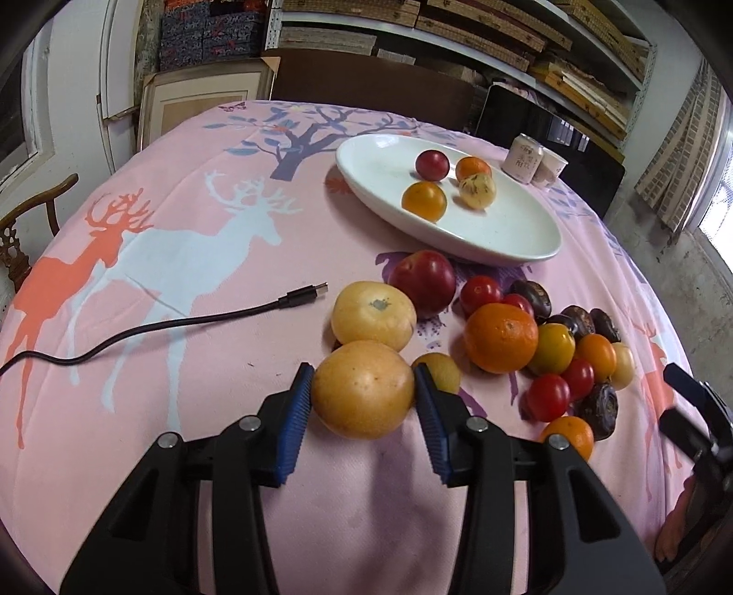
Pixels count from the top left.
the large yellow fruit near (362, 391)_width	0.041 m
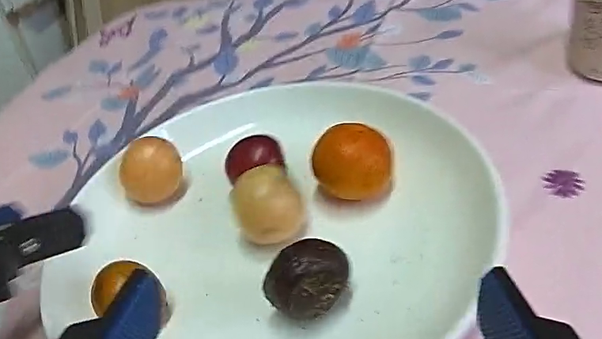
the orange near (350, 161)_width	0.045 m
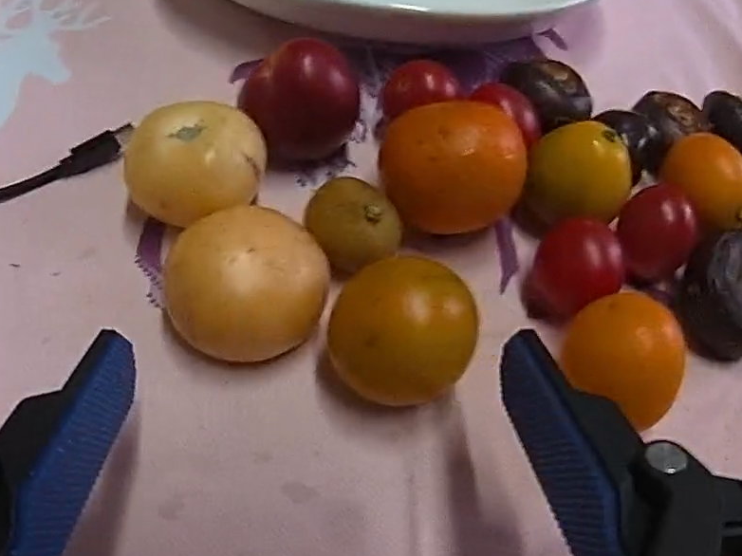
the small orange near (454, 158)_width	0.044 m
